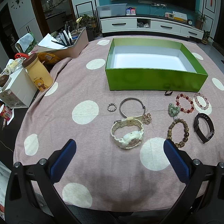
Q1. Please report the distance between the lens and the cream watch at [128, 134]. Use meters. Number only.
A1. 0.177

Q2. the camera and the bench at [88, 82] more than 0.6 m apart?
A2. No

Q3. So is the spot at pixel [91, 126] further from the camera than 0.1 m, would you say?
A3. Yes

